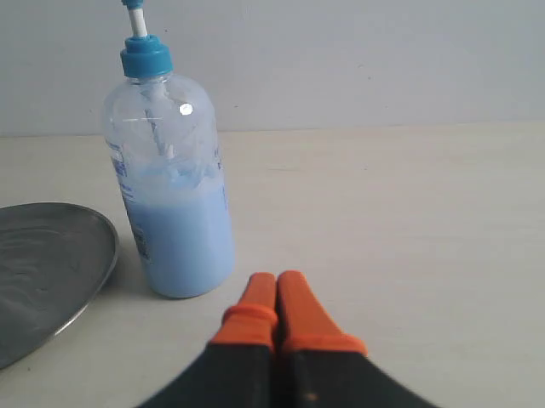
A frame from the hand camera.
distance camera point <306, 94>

667 mm

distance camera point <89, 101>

713 mm

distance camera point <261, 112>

691 mm

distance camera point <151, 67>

306 mm

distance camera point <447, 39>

602 mm

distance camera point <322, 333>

84 mm

